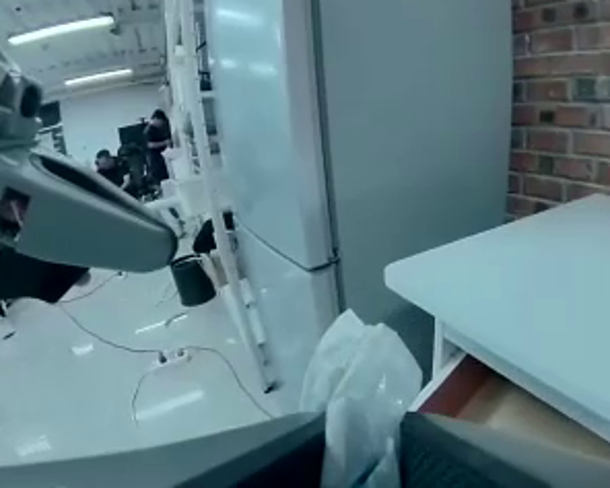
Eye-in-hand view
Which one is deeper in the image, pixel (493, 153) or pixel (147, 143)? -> Pixel (147, 143) sits farther back.
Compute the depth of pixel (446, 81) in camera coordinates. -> Maybe 47.4cm.
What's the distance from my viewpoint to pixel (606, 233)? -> The camera is 29.0cm from pixel (606, 233).
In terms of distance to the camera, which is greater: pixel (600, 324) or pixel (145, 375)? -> Pixel (145, 375) is the farther one.
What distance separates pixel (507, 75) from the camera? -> I'd estimate 54.5cm.
